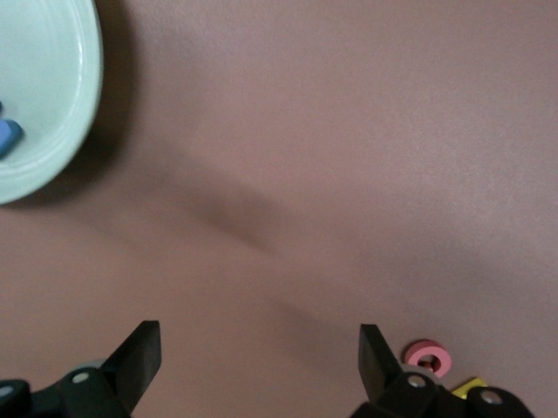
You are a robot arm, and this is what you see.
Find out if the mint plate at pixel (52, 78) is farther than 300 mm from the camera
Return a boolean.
false
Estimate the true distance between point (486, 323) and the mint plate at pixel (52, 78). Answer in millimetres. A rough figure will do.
344
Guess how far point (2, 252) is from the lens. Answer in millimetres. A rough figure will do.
252
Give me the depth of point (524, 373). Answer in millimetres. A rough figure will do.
266
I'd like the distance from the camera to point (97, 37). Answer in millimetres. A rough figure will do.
177
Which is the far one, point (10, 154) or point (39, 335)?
point (39, 335)
